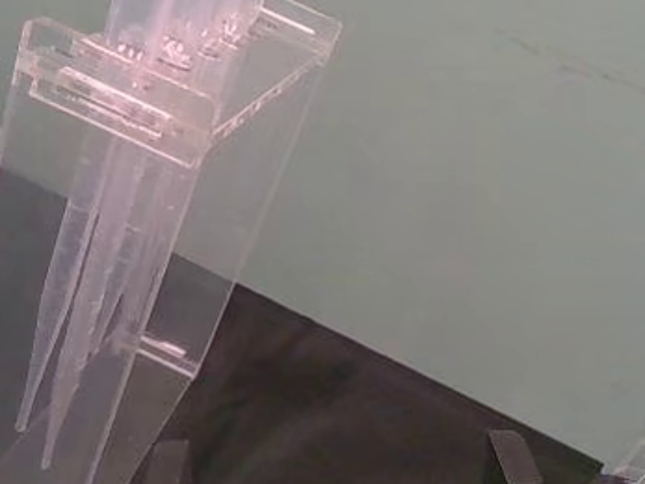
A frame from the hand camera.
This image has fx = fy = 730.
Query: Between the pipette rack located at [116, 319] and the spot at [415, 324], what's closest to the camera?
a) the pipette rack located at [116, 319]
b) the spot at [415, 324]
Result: a
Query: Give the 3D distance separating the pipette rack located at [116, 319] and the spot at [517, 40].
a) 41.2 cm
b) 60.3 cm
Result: b
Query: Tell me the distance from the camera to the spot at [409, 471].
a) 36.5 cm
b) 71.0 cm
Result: a
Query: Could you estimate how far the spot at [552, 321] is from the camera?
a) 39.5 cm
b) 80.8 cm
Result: b
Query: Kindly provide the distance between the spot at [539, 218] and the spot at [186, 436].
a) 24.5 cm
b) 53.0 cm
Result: b
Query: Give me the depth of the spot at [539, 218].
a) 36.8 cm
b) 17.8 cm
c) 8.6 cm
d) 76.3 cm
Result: d
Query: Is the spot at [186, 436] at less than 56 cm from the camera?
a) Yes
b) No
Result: a
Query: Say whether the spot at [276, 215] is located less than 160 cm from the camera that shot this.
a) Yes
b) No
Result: a
